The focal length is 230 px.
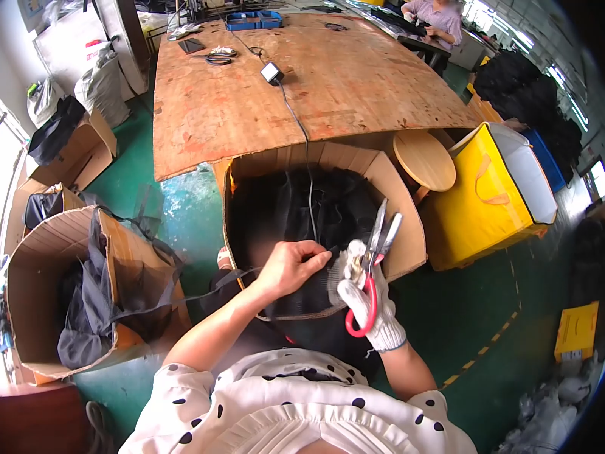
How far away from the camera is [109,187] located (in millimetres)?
1087

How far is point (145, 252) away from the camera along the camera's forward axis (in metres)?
0.679

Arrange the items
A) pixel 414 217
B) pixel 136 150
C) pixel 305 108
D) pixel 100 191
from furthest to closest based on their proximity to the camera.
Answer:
pixel 136 150, pixel 100 191, pixel 414 217, pixel 305 108

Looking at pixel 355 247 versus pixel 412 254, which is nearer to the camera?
pixel 355 247

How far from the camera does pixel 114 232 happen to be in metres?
0.501

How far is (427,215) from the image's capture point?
1.045 m

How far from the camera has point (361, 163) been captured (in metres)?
0.799

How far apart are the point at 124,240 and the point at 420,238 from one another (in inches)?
34.81

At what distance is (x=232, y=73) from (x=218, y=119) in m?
0.233

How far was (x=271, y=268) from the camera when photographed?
12.76 inches

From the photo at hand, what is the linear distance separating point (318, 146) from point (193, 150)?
41.0cm

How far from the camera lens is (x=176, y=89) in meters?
0.530

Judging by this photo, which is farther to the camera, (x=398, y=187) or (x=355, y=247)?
(x=398, y=187)

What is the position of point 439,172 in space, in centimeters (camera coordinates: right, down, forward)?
(51.6, -20.1, 74.3)

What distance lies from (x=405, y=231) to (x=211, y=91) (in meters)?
0.722

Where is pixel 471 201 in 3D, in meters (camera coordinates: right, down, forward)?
(0.726, -0.111, 0.800)

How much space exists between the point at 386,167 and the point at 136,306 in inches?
32.28

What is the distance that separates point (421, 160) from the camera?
2.430ft

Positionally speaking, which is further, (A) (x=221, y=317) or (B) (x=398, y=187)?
(B) (x=398, y=187)

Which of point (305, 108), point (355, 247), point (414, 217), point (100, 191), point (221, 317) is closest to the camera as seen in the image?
point (221, 317)

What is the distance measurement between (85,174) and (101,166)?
0.588 feet

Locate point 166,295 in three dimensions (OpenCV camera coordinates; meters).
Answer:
(-0.280, 0.143, 0.411)

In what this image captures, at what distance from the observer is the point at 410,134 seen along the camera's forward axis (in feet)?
2.551
